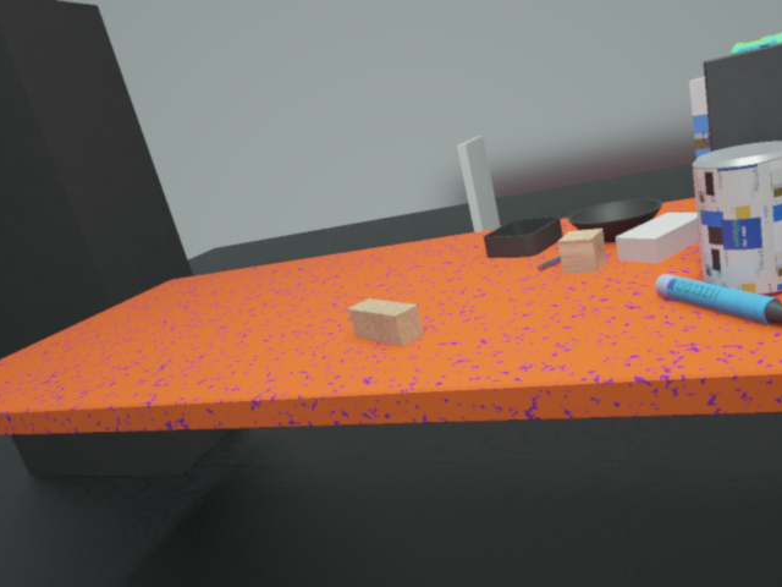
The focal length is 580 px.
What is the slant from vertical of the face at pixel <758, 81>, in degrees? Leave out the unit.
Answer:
0
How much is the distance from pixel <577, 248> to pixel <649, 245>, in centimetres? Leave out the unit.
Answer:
7
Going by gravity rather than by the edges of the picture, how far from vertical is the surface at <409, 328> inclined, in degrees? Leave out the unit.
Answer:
0
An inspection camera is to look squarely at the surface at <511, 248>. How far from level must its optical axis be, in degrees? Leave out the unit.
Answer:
0
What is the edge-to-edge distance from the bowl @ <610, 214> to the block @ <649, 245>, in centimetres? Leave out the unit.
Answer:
1
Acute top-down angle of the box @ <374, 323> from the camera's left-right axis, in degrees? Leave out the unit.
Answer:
50
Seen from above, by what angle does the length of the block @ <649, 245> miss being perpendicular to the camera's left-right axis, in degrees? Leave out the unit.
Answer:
61
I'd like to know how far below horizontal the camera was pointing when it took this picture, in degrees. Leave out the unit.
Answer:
16
